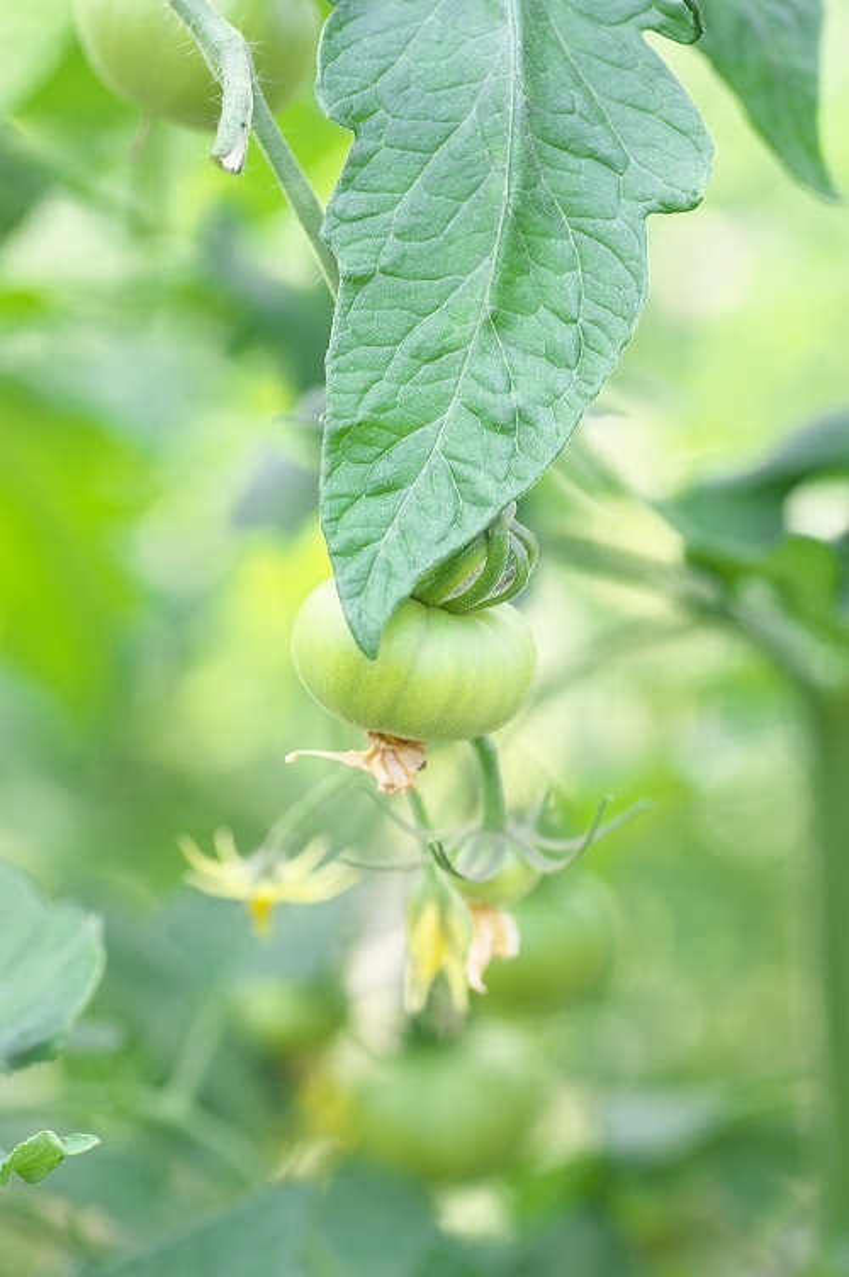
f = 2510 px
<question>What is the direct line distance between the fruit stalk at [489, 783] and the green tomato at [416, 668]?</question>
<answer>2.2 inches</answer>
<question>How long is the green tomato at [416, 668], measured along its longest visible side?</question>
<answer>1.6 inches</answer>
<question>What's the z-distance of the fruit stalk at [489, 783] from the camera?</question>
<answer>18.1 inches</answer>
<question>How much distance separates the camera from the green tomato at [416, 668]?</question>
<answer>16.1 inches</answer>
